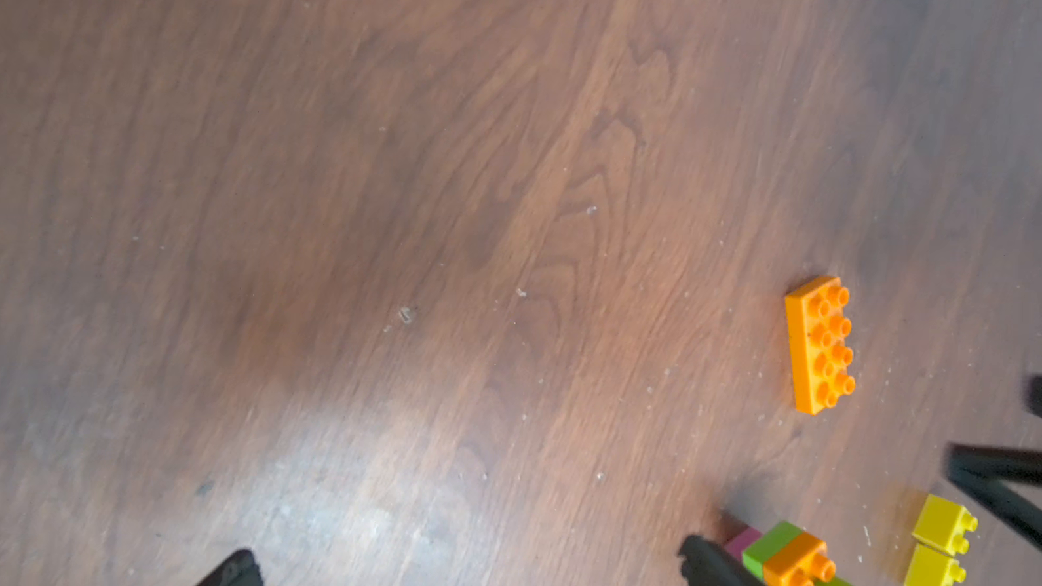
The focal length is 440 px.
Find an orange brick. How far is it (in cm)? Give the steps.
Location: (818, 326)
Edges: (815, 279), (828, 407)
Apparent size = √((828 - 815)² + (407 - 279)²) = 129 px
Real size ≈ 6.6 cm
Depth = focal length · real size / apparent size = 440 · 6.6 / 129 = 22.5 cm
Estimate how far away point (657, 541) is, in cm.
21.4
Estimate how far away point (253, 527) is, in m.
0.140
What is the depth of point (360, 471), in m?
0.152
